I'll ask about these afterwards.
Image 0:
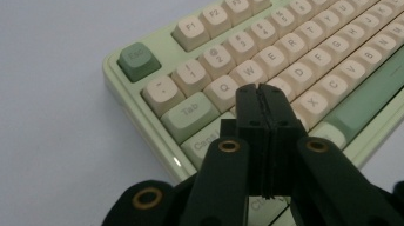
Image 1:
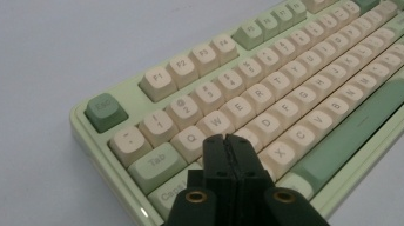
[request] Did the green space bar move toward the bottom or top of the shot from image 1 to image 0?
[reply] top
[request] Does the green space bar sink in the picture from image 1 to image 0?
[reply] no
